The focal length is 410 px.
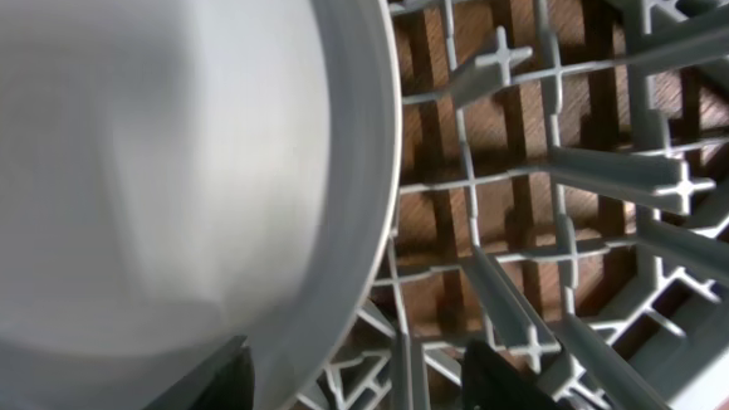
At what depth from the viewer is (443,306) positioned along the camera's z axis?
201 millimetres

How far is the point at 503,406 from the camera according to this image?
6.9cm

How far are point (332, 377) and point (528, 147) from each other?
0.142 metres

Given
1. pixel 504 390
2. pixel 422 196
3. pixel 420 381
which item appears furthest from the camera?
pixel 422 196

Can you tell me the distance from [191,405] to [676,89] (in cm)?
21.5

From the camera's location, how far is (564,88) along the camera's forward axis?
0.594 feet

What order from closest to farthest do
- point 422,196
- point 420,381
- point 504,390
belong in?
point 504,390, point 420,381, point 422,196

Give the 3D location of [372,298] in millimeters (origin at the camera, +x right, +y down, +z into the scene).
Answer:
(4, 45, 197)

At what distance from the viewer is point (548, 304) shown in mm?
198

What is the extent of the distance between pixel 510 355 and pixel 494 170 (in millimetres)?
91

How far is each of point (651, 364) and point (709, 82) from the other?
0.128 m

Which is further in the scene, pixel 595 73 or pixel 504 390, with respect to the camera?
pixel 595 73

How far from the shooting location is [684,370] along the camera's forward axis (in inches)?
7.22

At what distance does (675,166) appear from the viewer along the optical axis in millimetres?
99

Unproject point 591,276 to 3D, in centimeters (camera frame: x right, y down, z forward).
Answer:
(10.7, 3.3, 19.4)

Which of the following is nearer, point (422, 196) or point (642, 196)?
point (642, 196)

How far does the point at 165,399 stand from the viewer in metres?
0.063

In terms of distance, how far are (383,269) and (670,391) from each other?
0.452ft

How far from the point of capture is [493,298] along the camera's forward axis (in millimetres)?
138

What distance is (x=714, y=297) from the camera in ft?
0.602

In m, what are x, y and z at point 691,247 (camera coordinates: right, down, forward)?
(0.122, 0.016, 0.154)

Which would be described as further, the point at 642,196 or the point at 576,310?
the point at 576,310

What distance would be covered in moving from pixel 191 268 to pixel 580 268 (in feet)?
0.555
